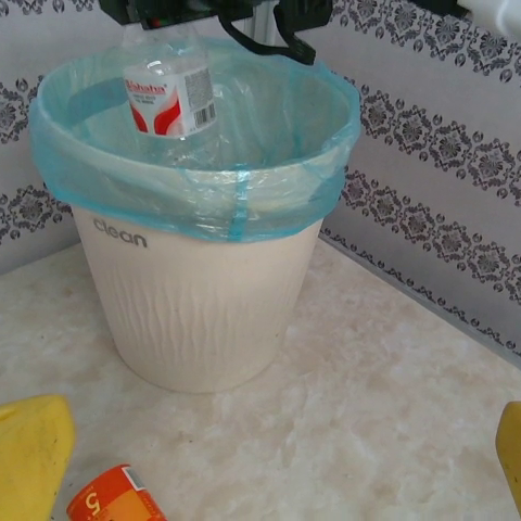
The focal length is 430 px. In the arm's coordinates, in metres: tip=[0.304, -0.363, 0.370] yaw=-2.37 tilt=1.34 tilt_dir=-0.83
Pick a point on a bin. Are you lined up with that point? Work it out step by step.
Bin: pixel (203, 315)
Where the gripper would land if it went straight down: below the image
Offset right in the image ≈ -0.042 m
Offset up in the image ≈ 0.211 m
Image right, in the arm's axes = (cos(yaw), sin(yaw)) = (cos(-2.37), sin(-2.37)) = (-0.717, -0.697)
Image up, in the arm's axes = (-sin(yaw), cos(yaw)) = (0.697, -0.717)
Move = offset right × image right + offset up × image up = -0.042 × (-0.717, -0.697) + 0.211 × (0.697, -0.717) = (0.177, -0.122) m
Target = tip + move = (0.304, -0.363) + (0.177, -0.122) = (0.481, -0.485) m
Length of the move = √(0.177² + (-0.122)²) = 0.215 m
Lined up (within 0.02 m)? 0.215 ≥ 0.02, so no
